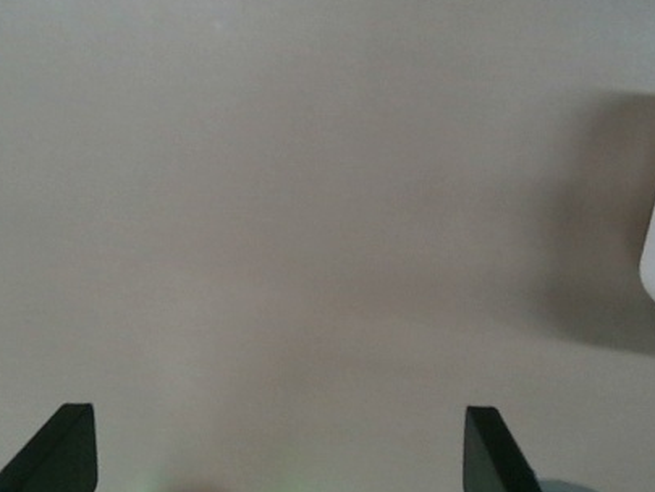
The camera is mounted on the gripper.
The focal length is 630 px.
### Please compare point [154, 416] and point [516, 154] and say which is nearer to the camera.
point [516, 154]

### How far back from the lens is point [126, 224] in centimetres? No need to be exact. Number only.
64

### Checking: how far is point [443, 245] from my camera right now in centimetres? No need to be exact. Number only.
64

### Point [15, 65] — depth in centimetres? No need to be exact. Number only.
60

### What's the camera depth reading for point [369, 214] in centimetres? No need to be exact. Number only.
63

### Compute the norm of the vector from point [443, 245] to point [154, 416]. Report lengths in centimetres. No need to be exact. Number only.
37

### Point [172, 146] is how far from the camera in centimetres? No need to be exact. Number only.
62

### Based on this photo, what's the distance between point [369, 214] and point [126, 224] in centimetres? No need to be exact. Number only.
25

